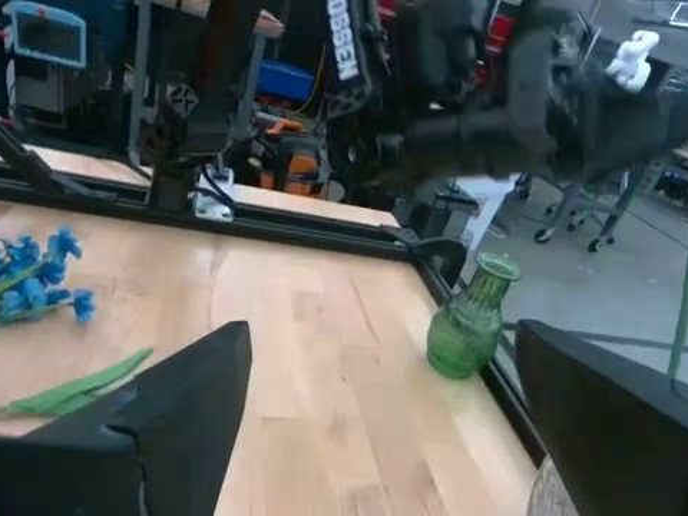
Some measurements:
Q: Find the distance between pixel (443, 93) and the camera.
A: Approximately 34.2 cm
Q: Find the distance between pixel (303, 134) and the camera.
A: Approximately 216.9 cm
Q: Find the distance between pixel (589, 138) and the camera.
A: Approximately 27.6 cm
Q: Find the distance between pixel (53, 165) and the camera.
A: Approximately 64.6 cm
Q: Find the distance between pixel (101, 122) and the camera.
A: Approximately 261.9 cm
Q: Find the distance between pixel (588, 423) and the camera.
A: Approximately 7.8 cm
